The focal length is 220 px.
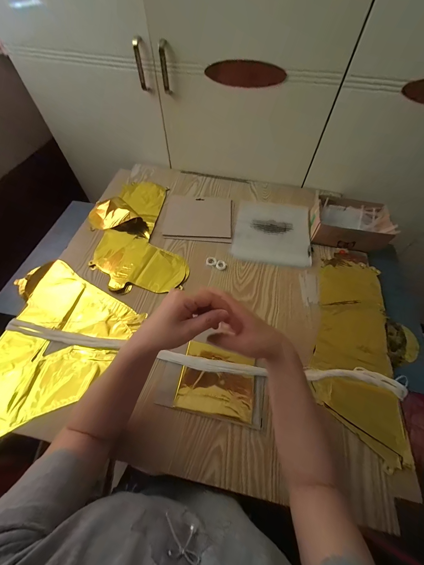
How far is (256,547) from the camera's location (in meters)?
0.225

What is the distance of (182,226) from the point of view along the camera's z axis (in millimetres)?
649

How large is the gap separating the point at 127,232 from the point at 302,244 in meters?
0.535

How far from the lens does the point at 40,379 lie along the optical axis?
0.432 metres

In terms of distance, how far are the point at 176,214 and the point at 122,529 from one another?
0.637m

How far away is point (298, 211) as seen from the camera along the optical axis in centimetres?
71.1

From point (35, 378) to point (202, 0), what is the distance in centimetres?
86.3

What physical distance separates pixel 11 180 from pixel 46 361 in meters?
0.849

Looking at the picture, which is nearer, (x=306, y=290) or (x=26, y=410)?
(x=26, y=410)

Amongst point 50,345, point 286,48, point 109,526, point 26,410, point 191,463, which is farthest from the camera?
point 286,48

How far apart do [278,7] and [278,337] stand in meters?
0.717

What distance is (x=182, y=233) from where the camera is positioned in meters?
0.639

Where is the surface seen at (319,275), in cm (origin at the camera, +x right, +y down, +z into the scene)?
(27.1, -1.8, 56.4)

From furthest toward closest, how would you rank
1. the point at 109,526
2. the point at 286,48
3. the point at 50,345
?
the point at 286,48, the point at 50,345, the point at 109,526

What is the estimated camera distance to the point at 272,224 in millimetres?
659

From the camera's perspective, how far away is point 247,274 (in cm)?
56.3

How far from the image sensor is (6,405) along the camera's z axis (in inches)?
16.18

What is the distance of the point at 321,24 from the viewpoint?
0.502 metres

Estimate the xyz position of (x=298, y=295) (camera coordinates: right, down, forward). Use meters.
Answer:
(0.206, 0.030, 0.534)

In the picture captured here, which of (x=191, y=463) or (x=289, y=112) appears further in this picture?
(x=289, y=112)

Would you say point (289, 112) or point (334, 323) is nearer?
point (334, 323)

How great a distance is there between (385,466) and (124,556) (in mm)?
405

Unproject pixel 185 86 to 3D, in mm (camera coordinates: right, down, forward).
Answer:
(-69, -519, 590)
